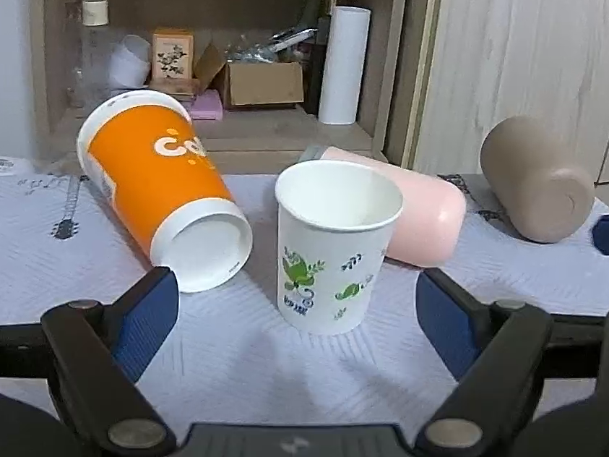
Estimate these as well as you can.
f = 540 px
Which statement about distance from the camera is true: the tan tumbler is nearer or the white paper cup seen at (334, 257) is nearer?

The white paper cup is nearer

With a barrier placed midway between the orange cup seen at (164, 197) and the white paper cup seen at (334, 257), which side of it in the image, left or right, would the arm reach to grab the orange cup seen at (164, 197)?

Left

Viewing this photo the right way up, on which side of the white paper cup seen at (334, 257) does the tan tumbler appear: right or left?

Right

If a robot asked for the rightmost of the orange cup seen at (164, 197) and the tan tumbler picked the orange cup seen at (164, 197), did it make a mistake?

Yes

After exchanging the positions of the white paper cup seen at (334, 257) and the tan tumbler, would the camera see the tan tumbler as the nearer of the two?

Yes

